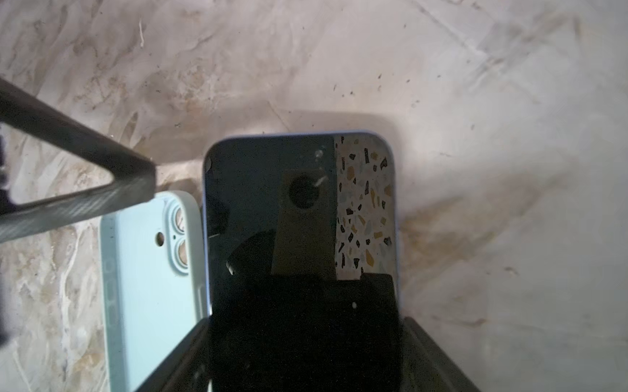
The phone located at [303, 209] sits 8.7 cm from the camera.
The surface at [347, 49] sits 10.7 cm from the camera.
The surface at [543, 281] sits 8.5 cm from the camera.
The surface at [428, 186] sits 9.7 cm from the camera.
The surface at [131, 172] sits 9.1 cm from the camera.
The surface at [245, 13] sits 12.5 cm from the camera.
